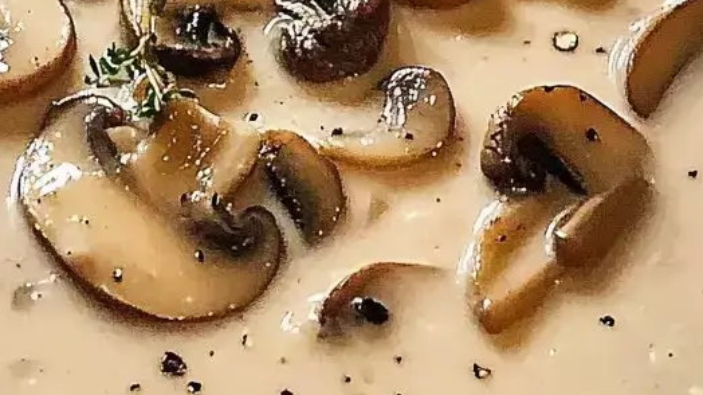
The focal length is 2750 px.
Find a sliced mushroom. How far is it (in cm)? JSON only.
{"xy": [138, 226], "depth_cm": 38.8}
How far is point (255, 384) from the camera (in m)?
0.38
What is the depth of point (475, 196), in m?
0.40
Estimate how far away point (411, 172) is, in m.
0.40
